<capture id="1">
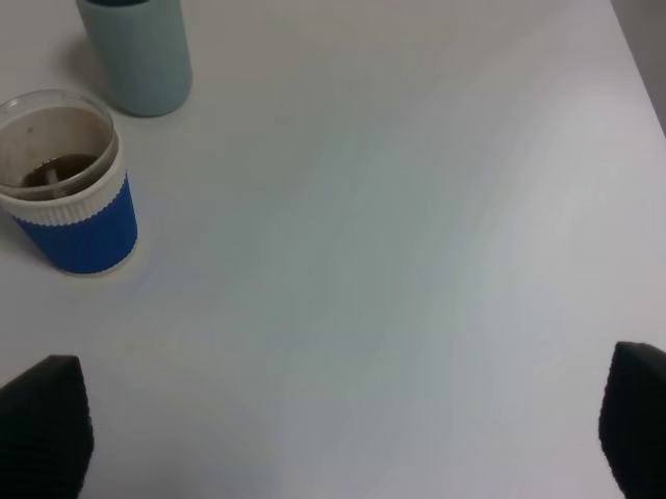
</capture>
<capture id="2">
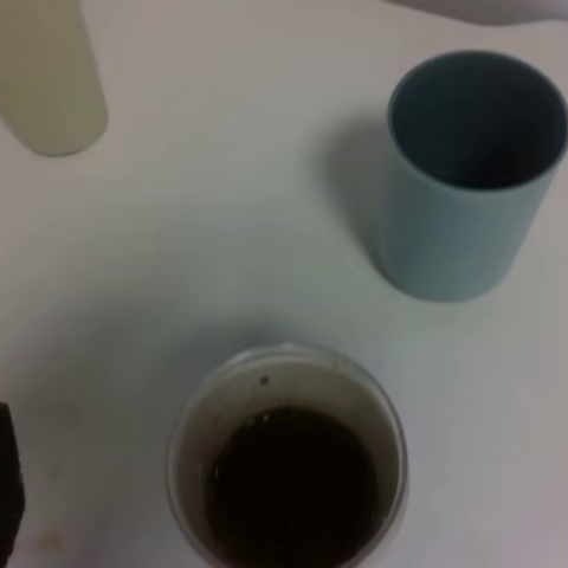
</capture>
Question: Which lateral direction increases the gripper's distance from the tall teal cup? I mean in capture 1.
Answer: right

